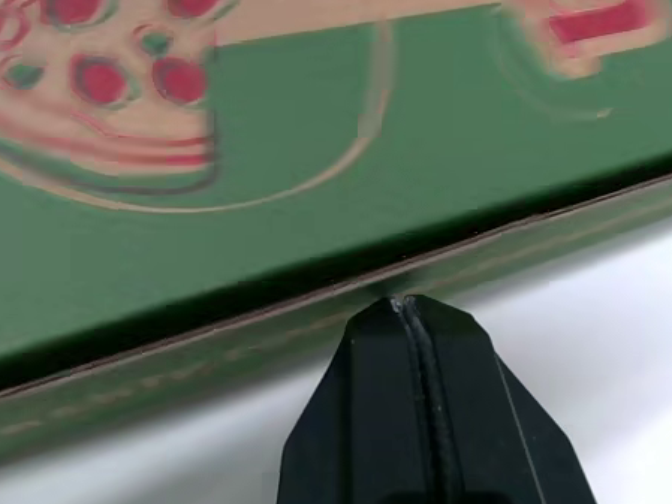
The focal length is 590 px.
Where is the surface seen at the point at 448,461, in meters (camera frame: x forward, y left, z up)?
(0.061, -0.012, -0.022)

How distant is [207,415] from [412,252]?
0.157 ft

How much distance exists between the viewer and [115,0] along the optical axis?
9.6 centimetres

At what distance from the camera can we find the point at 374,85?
95mm

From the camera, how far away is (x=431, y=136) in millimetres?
92

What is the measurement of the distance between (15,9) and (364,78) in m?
0.055

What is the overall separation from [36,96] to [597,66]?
0.095 metres

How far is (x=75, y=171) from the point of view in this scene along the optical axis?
3.22 inches

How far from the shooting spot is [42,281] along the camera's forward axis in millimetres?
75

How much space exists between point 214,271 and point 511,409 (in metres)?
0.041

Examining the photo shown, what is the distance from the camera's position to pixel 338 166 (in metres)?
0.087

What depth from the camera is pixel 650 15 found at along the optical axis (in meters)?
0.116

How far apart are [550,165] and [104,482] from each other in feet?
0.299

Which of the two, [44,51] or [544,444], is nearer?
[544,444]

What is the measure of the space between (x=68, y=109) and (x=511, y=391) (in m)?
0.073

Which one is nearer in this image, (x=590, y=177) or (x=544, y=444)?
(x=544, y=444)

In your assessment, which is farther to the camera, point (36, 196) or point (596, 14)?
point (596, 14)

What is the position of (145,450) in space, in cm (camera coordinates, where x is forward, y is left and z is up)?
(10.2, 3.3, -3.4)

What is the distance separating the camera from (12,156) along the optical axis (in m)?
0.082

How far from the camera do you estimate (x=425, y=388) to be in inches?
2.70

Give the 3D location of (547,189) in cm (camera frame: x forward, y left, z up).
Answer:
(9.2, -3.4, 1.0)
